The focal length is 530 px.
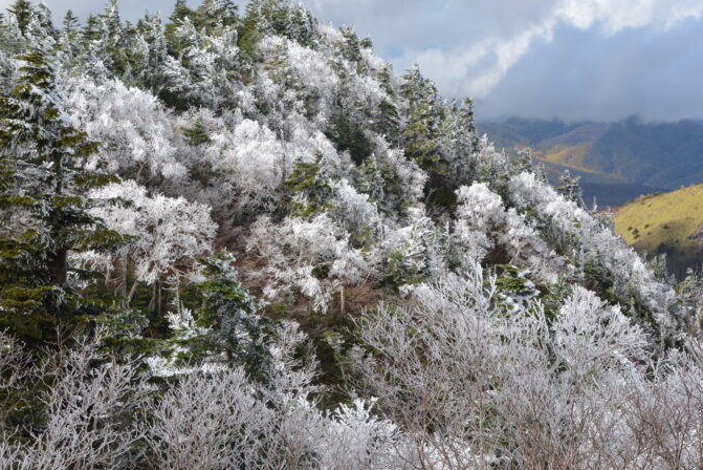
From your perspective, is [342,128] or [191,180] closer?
[191,180]

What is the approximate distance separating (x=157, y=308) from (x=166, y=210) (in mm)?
7001

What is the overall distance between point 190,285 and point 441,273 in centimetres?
1840

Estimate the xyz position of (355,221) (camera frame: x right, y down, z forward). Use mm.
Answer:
(414, -1227, 47582)

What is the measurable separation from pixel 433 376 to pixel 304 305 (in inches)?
1075

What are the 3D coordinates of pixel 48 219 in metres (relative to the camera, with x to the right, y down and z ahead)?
(-7.46, -0.39, 13.21)

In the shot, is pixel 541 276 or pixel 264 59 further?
pixel 264 59

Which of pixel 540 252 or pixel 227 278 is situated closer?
pixel 227 278

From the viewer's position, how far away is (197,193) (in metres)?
47.2

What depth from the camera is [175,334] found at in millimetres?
25103

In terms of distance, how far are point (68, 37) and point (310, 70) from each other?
2833 centimetres

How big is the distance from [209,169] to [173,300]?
54.7ft

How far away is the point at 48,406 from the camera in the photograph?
1219cm

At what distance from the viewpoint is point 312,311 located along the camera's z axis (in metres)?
39.8

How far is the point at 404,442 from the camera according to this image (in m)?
14.5

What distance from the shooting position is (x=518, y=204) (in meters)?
67.9

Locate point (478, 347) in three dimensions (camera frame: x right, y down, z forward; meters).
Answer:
(3.60, 3.17, 14.98)

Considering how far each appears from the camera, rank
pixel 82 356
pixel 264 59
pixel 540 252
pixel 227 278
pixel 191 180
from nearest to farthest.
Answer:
pixel 82 356
pixel 227 278
pixel 191 180
pixel 540 252
pixel 264 59

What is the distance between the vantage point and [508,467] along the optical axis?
11069mm

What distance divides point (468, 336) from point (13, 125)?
13.6 metres

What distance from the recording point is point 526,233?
58120 mm

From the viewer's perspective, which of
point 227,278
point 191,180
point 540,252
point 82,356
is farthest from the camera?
point 540,252

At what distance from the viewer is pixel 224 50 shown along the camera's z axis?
6332 cm
